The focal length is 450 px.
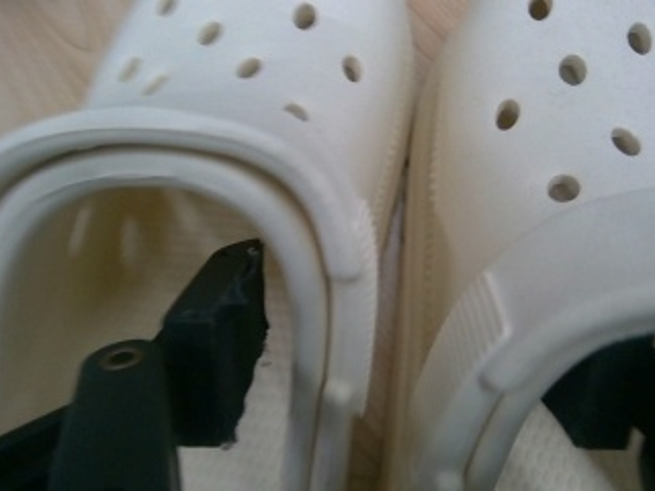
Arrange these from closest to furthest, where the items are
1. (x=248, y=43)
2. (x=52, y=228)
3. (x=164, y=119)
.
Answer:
(x=164, y=119), (x=52, y=228), (x=248, y=43)

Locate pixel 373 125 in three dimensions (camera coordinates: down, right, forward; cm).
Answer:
(-3.2, 1.3, 12.0)

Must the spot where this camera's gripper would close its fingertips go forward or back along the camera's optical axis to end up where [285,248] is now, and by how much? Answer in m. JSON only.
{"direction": "back", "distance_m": 0.042}

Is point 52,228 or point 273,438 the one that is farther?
point 273,438

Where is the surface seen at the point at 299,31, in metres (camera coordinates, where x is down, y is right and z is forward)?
(-0.056, -0.007, 0.116)

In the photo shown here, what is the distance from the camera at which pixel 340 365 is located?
0.255ft

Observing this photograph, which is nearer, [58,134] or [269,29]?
[58,134]

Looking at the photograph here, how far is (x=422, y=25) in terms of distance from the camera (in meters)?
0.195

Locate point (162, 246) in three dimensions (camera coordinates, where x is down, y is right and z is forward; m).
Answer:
(0.000, -0.058, 0.160)

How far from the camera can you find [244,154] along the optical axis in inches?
2.65

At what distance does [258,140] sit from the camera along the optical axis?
6.7 centimetres

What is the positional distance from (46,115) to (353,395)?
196mm

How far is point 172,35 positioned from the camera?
4.85 inches

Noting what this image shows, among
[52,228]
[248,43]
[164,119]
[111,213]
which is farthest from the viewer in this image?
[111,213]

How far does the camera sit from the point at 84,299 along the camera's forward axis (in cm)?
13.7

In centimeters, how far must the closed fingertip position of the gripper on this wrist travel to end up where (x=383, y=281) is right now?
5.2

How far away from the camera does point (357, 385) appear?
8.0 cm

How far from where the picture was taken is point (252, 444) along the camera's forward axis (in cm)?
14.8

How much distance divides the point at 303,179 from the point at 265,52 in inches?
2.43

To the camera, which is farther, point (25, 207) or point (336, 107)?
point (336, 107)

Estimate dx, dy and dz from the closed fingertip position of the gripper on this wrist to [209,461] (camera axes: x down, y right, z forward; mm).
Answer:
(65, -52, 36)

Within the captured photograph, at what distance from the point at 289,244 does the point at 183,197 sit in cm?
10.5

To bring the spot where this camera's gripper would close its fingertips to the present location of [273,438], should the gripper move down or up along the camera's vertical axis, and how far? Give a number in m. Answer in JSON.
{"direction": "down", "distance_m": 0.057}

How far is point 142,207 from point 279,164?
4.21 inches

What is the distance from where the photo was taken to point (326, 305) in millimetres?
74

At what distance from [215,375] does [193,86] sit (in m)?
0.072
